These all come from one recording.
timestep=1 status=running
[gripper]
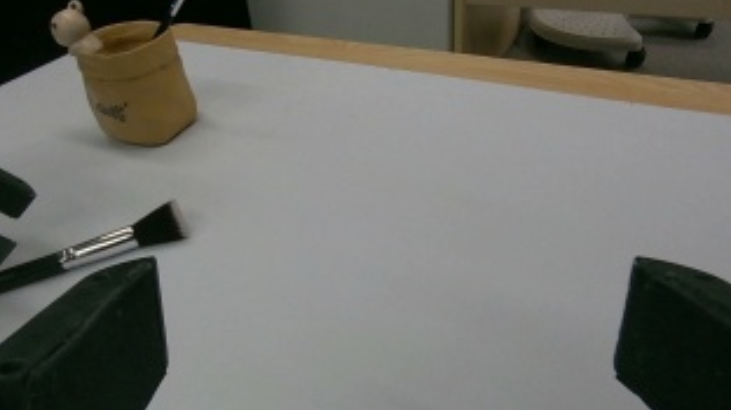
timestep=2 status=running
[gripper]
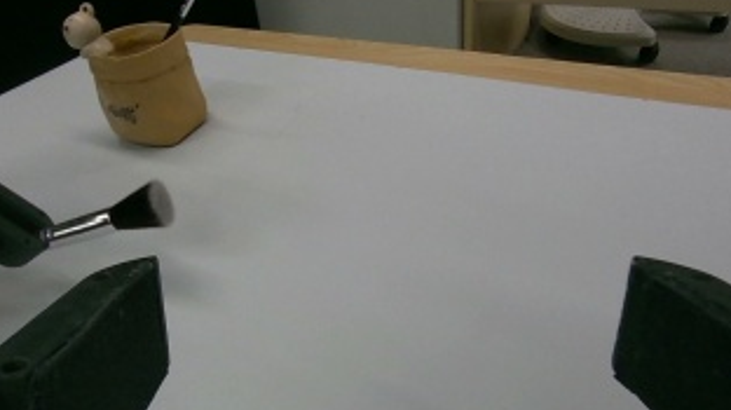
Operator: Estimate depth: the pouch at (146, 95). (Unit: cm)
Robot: 38.4cm.
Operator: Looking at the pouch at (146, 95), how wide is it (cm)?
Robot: 7.4cm.
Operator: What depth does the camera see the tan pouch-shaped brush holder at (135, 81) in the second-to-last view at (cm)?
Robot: 37.5cm.
